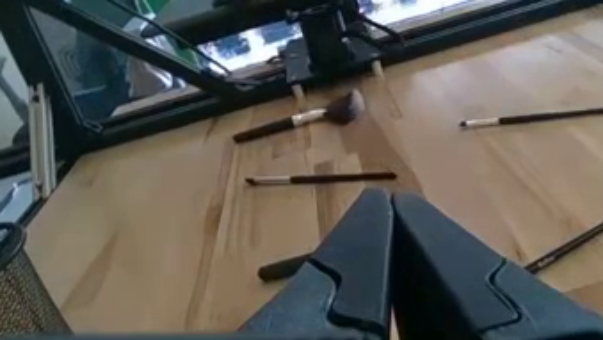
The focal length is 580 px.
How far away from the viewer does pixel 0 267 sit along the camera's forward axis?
34.6 centimetres

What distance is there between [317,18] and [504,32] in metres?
0.247

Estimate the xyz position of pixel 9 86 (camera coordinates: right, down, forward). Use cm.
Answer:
(-139.4, -40.8, 283.4)

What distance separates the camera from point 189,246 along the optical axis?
1.650ft

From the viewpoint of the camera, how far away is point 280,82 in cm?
77.2

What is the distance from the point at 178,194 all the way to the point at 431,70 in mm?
332

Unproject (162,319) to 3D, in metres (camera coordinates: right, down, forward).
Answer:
(-0.096, 0.103, 0.424)

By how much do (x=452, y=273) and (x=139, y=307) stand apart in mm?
407

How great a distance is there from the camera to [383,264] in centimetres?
7.5

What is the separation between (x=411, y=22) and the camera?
83.9cm

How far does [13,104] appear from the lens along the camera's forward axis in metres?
2.831

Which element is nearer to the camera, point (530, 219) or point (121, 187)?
point (530, 219)

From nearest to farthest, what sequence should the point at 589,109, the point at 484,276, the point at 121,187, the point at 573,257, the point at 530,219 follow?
the point at 484,276, the point at 573,257, the point at 530,219, the point at 589,109, the point at 121,187

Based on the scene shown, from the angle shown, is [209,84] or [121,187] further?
[209,84]

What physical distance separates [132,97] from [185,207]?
0.418m

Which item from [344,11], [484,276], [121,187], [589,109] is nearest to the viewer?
[484,276]

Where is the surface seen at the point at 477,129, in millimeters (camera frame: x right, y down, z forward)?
(164, -38, 527)

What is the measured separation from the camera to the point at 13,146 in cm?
84.8

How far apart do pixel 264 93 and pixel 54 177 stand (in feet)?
0.917

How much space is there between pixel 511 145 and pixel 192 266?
0.920ft

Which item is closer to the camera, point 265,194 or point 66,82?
point 265,194

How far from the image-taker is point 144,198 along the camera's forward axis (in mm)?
616

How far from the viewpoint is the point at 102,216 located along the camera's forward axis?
0.608 m
